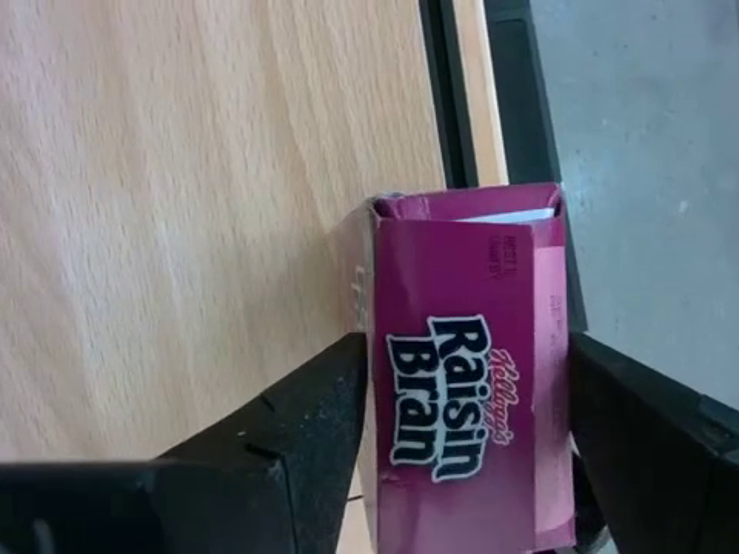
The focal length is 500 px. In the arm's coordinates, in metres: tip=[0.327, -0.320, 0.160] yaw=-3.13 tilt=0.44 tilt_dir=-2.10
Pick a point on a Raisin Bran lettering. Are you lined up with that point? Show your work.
Raisin Bran lettering: pixel (439, 362)
Going straight down, the gripper lands at: (475, 359)
Offset right in the picture ≈ -0.012 m
Offset up in the picture ≈ 0.002 m
Picture right, in the arm's axes = (cos(yaw), sin(yaw)) = (cos(-3.13), sin(-3.13)) = (-1.000, -0.012)
Picture up, in the arm's axes = (-sin(yaw), cos(yaw)) = (0.012, -1.000)
Move = offset right × picture right + offset up × picture up = -0.012 × (-1.000, -0.012) + 0.002 × (0.012, -1.000) = (0.012, -0.002) m
Target = tip + move = (0.327, -0.320) + (0.012, -0.002) = (0.339, -0.322) m
Length of the move = √(0.012² + (-0.002)²) = 0.012 m
Lined up (within 0.02 m)? 0.012 < 0.02, so yes
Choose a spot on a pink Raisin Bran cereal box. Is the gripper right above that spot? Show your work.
Pink Raisin Bran cereal box: pixel (453, 263)
Going straight down, the gripper lands at: (475, 359)
Offset right in the picture ≈ -0.010 m
Offset up in the picture ≈ 0.020 m
Picture right, in the arm's axes = (cos(yaw), sin(yaw)) = (cos(-3.13), sin(-3.13)) = (-1.000, -0.012)
Picture up, in the arm's axes = (-sin(yaw), cos(yaw)) = (0.012, -1.000)
Move = offset right × picture right + offset up × picture up = -0.010 × (-1.000, -0.012) + 0.020 × (0.012, -1.000) = (0.010, -0.020) m
Target = tip + move = (0.327, -0.320) + (0.010, -0.020) = (0.337, -0.340) m
Length of the move = √(0.010² + (-0.020)²) = 0.022 m
Lined up (within 0.02 m)? 0.022 ≥ 0.02, so no
